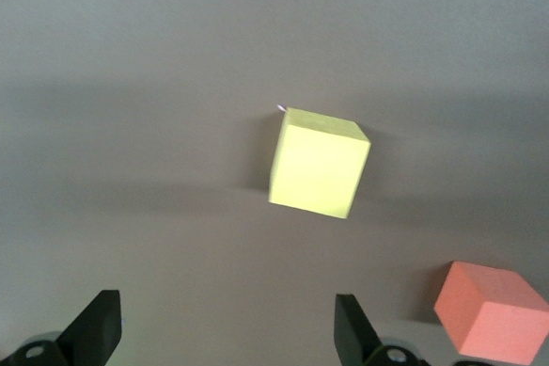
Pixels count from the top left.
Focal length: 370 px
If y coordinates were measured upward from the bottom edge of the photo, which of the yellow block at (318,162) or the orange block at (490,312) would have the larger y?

The yellow block

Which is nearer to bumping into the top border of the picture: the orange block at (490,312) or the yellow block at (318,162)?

The yellow block

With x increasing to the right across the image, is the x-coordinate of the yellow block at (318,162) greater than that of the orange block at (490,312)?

No

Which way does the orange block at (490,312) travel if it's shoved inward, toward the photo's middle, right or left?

Left

